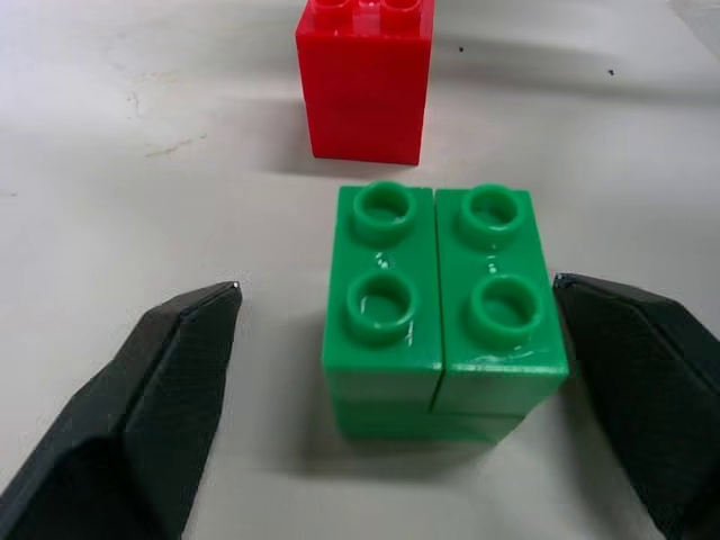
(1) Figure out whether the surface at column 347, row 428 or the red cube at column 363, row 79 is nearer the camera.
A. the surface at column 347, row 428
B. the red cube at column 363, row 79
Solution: A
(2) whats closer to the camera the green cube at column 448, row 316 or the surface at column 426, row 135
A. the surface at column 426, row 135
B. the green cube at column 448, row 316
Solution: B
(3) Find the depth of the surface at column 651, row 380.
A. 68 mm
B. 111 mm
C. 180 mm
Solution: A
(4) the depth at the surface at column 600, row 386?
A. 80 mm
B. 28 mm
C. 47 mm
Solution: A
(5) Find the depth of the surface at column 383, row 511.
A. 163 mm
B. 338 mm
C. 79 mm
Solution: C
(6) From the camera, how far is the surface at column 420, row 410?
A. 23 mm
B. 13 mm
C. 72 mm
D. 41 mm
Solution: C
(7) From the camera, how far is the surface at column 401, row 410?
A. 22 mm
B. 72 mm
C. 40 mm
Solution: B
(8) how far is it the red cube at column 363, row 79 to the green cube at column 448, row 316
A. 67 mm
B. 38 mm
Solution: A
